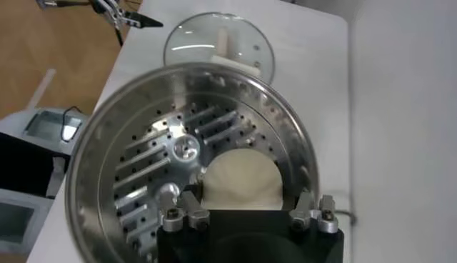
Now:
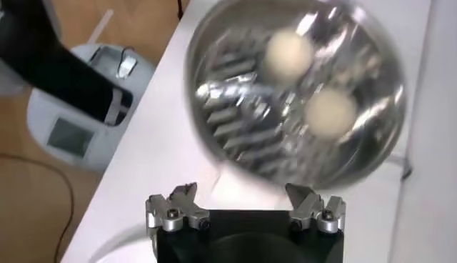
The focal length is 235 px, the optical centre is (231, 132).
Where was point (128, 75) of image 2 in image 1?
[72, 138]
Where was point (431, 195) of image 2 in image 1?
[377, 244]
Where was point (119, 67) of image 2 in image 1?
[62, 131]
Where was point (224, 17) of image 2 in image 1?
[120, 108]
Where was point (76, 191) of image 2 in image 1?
out of view
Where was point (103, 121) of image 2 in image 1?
[44, 195]
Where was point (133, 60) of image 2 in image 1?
[77, 121]
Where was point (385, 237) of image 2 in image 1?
out of view
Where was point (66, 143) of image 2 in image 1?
out of view
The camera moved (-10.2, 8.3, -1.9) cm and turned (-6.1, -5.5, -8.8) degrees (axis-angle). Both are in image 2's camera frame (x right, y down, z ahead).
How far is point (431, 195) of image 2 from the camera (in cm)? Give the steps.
Same point in image 1: (377, 244)
Lens distortion: small
Without the rotation = (377, 244) rotated by (6.1, 5.5, 8.8) degrees = (384, 243)
Parallax in y = 243 - 195 = 48 px
Pixels from centre = 243 - 132 = 111 px
Depth = (focal length × move down - pixels from centre × move ahead) / parallax = (235 × 8.3 - 111 × (-1.9)) / 48 = (1950.5 - (-210.9)) / 48 = 2161.4 / 48 = 45.0 cm
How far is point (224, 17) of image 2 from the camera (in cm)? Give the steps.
Same point in image 1: (120, 108)
Lens distortion: small
Without the rotation = (120, 108) rotated by (6.1, 5.5, 8.8) degrees = (151, 69)
Parallax in x = 151 - 224 = -73 px
Pixels from centre = 151 - 231 = -80 px
Depth = (focal length × move right - pixels from centre × move ahead) / parallax = (235 × (-10.2) - (-80) × (-1.9)) / (-73) = (-2397 - 152) / (-73) = -2549 / (-73) = 34.9 cm
